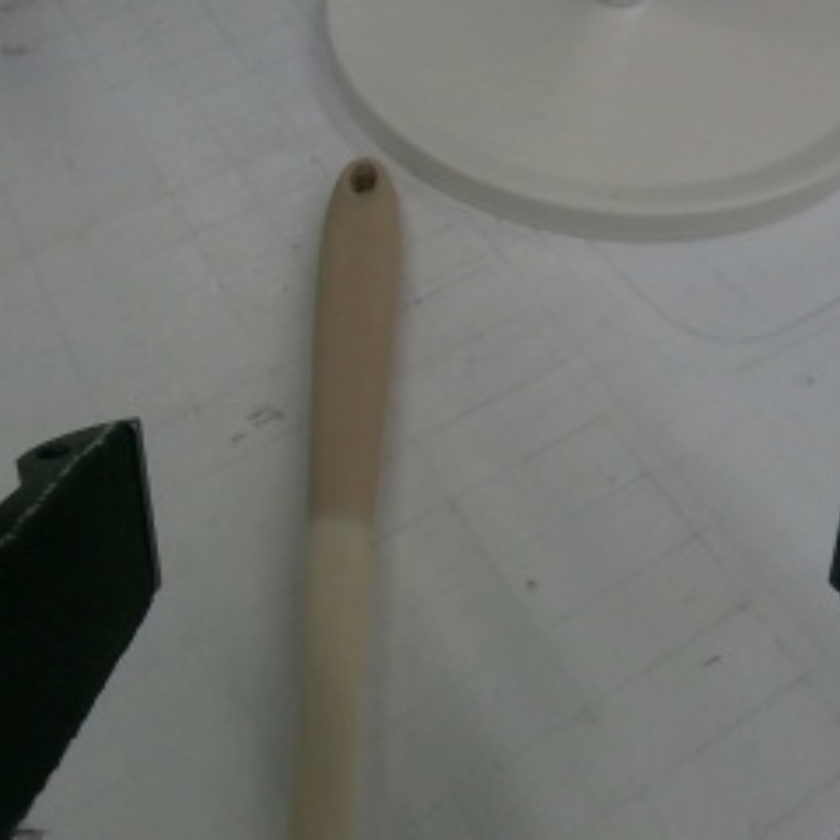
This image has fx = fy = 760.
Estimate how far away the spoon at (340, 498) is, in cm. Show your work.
Actual span ≈ 1.6 cm
Edge pixels: (310, 497), (376, 501)
Span in pixels = √((376 − 310)² + (501 − 497)²) = 66 px
Depth = focal length × actual span ÷ span in pixels = 760 × 1.6 ÷ 66 = 18.4 cm
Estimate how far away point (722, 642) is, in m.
0.17
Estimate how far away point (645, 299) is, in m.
0.22
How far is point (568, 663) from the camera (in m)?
0.17
